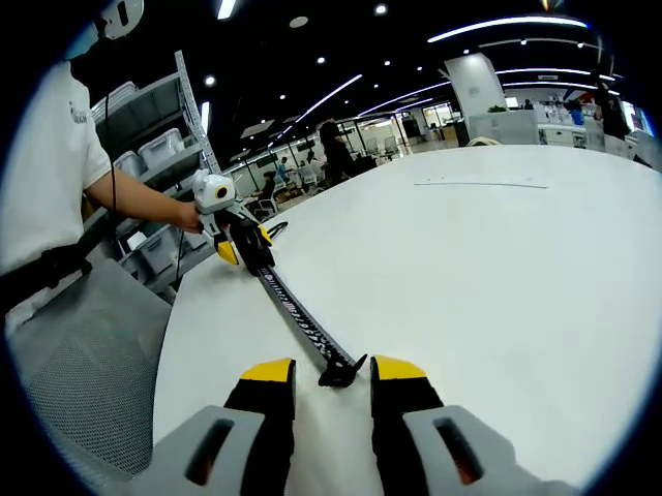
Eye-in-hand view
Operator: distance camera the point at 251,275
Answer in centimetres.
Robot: 33.7 centimetres, roughly.
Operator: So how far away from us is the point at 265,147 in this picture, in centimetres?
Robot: The point at 265,147 sits about 518.8 centimetres away.
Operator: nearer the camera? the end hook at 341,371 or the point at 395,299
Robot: Pretty sure it's the end hook at 341,371.
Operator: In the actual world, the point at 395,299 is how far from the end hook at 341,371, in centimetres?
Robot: I'd say 8.1 centimetres.
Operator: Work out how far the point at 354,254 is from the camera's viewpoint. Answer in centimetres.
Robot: Maybe 26.9 centimetres.
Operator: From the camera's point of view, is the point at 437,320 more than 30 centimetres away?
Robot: no
